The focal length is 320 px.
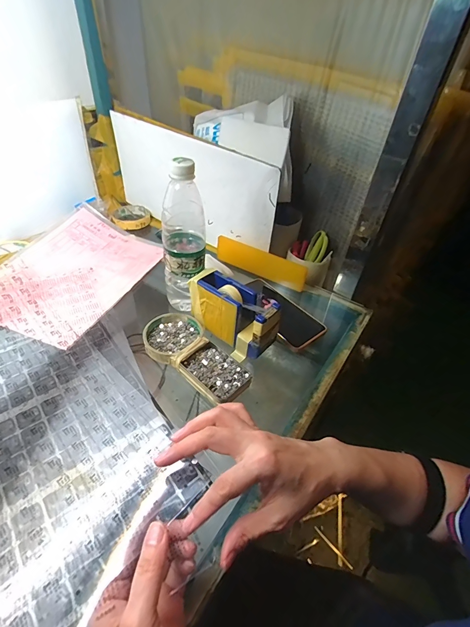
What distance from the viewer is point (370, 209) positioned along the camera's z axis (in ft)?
1.578

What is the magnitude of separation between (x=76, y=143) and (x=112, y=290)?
35.7 centimetres

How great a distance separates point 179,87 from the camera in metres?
0.761

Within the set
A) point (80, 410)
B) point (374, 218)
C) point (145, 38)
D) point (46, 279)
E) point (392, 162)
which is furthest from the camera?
point (145, 38)

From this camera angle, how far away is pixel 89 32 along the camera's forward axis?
1.949 ft

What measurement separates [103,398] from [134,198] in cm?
55.7

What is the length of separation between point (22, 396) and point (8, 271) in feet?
0.819

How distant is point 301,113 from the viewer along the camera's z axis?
0.580m

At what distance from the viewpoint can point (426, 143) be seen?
465 mm

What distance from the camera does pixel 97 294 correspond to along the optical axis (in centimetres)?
55.0

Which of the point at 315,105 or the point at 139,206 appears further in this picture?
the point at 139,206

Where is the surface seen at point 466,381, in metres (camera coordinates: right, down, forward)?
(1.040, 0.303, 1.440)

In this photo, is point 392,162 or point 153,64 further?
point 153,64

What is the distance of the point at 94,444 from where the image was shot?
13.37 inches

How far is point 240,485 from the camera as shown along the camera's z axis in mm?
251

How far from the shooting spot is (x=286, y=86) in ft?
1.909

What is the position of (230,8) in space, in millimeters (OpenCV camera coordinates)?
(-9, -555, 582)

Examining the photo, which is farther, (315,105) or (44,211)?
(44,211)

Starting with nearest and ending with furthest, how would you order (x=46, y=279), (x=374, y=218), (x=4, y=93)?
(x=374, y=218) < (x=46, y=279) < (x=4, y=93)

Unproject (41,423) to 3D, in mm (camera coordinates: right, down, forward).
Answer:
(-224, 128, 371)

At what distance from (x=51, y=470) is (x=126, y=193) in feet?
2.155

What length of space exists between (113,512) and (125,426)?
0.090 metres

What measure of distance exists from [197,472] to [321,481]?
13.4cm
